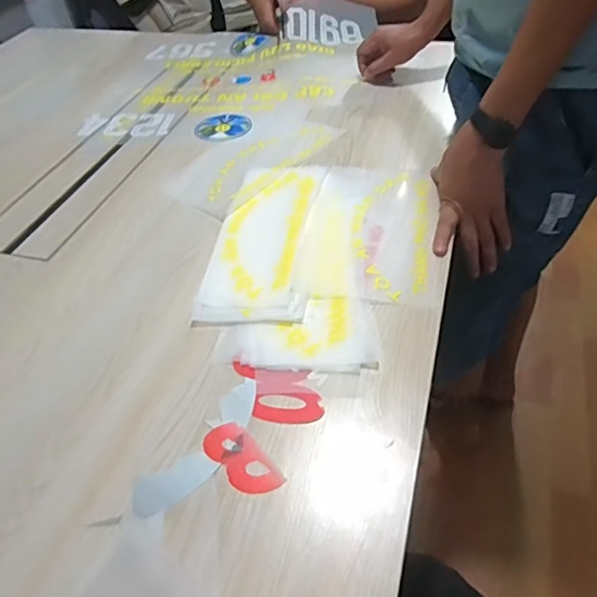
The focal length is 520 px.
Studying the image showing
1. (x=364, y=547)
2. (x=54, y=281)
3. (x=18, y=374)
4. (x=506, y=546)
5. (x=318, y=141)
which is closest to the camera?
(x=364, y=547)

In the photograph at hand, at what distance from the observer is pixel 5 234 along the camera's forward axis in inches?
30.80

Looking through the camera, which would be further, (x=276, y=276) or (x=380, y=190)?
(x=380, y=190)

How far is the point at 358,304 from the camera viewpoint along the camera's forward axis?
60.7 cm

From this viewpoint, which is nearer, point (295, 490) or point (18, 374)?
point (295, 490)

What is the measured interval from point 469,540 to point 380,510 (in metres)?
0.811

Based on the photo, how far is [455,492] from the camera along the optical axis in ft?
3.826

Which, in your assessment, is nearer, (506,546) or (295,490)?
(295,490)

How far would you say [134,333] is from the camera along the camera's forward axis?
23.98 inches

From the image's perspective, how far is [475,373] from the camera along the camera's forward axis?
4.357ft

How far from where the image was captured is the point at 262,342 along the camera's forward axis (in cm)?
57.5

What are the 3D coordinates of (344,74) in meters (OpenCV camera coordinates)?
(0.095, -0.465, 1.079)

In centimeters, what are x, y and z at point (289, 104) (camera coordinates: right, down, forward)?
(-1.8, -37.8, 101.5)

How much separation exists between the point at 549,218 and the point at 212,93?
2.377 ft

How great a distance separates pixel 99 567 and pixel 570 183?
69.7cm

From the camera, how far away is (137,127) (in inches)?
39.62

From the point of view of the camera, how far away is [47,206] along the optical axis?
2.708 ft

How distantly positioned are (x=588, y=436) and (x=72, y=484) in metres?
1.292

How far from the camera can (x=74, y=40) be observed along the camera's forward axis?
1397 mm

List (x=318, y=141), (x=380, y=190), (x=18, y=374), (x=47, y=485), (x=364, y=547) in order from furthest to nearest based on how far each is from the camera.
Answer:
(x=318, y=141)
(x=380, y=190)
(x=18, y=374)
(x=47, y=485)
(x=364, y=547)

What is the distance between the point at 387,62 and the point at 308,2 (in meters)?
0.384

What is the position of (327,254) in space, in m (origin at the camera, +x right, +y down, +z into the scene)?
(0.037, -0.055, 0.662)

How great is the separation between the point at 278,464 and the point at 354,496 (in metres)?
0.074
